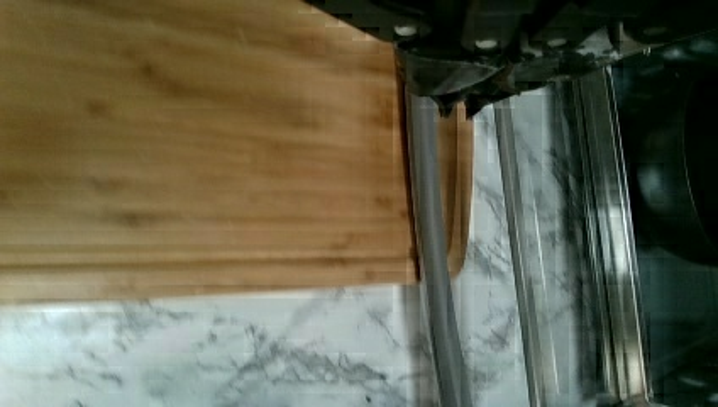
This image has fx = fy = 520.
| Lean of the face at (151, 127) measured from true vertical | 88 deg |
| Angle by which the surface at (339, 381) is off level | 0 deg |
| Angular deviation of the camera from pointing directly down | 35 deg |
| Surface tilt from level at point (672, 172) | 70 deg |
